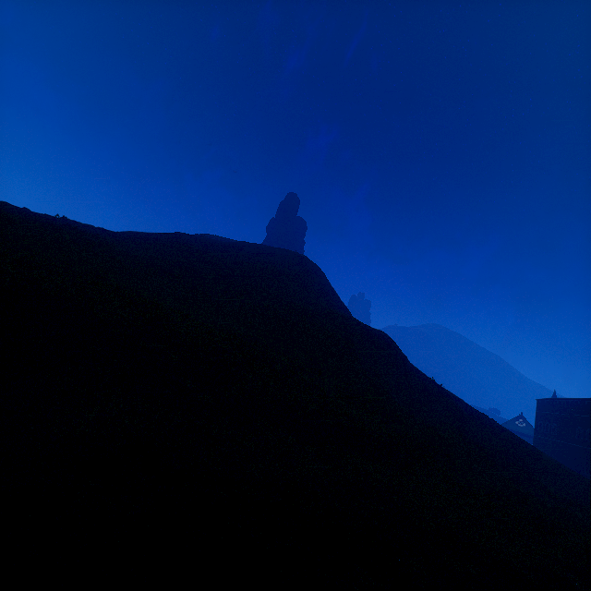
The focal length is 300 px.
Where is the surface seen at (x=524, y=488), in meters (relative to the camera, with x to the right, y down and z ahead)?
(15.81, 13.32, 20.44)

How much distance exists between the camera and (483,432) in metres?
27.4

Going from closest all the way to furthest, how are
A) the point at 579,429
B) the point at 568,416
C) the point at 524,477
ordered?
1. the point at 524,477
2. the point at 579,429
3. the point at 568,416

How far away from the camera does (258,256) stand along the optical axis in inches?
1695

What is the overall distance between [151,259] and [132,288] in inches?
388

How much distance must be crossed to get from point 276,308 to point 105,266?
14.2 metres

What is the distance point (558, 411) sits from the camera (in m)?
45.8

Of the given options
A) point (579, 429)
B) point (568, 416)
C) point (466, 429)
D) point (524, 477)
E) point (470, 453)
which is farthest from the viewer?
point (568, 416)

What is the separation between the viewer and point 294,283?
39250mm

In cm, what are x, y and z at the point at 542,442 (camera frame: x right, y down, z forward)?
(4015, 2394, 4803)

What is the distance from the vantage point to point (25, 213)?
23.5m

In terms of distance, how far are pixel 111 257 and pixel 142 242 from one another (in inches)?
479

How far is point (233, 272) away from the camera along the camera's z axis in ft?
109

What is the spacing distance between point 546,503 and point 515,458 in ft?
25.6

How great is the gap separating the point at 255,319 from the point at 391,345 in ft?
53.0

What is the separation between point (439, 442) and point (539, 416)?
4757 cm

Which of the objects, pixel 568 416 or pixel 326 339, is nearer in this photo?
pixel 326 339

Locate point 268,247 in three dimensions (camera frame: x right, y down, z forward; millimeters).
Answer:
(-4802, -8384, 52094)

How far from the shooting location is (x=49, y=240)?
17391mm

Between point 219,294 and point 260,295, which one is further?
point 260,295

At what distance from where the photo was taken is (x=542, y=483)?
23.0m

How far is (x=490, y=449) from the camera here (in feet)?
78.0

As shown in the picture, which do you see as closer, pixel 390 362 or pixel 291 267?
pixel 390 362
